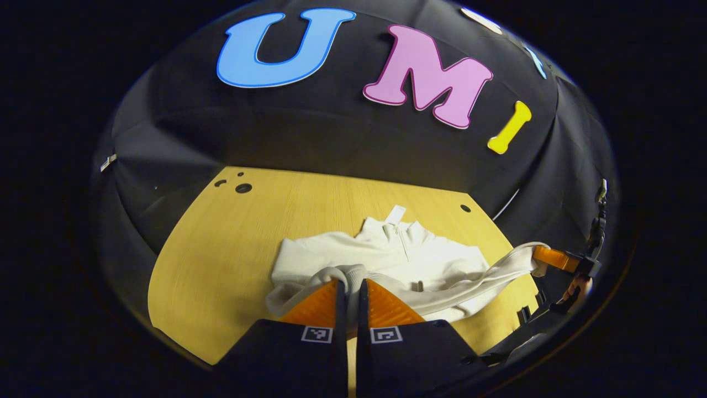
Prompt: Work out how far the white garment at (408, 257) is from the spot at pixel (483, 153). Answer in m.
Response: 0.501 meters

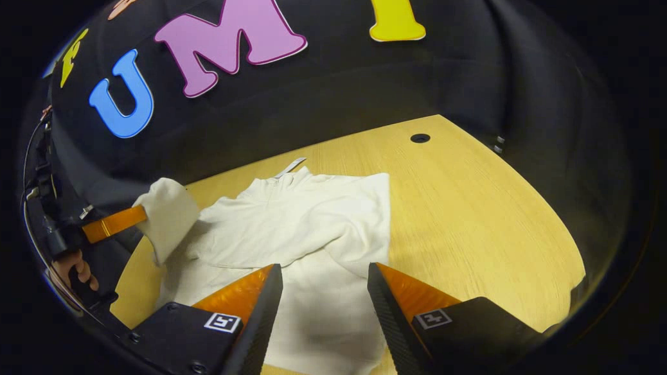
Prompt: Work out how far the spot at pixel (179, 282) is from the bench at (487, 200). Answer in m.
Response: 0.630 meters

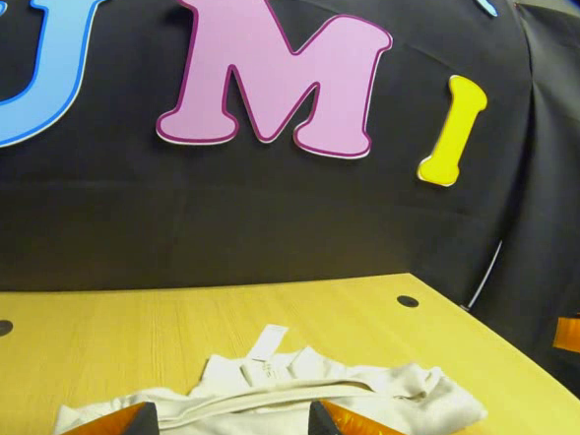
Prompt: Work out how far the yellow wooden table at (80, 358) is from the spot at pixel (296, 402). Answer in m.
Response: 0.310 meters

